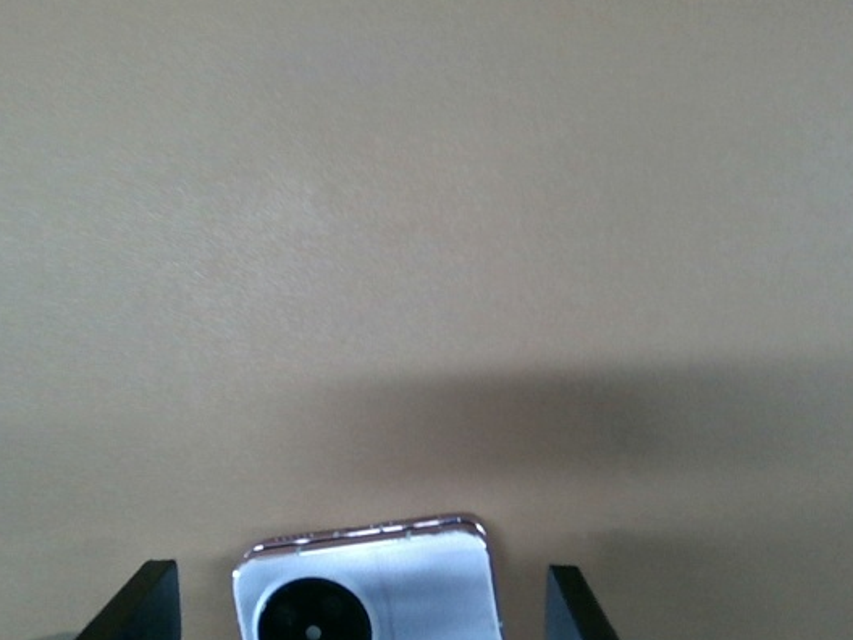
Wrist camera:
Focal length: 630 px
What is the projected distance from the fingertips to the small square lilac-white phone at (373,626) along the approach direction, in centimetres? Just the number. 0.9
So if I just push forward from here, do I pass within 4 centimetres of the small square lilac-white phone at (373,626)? Yes
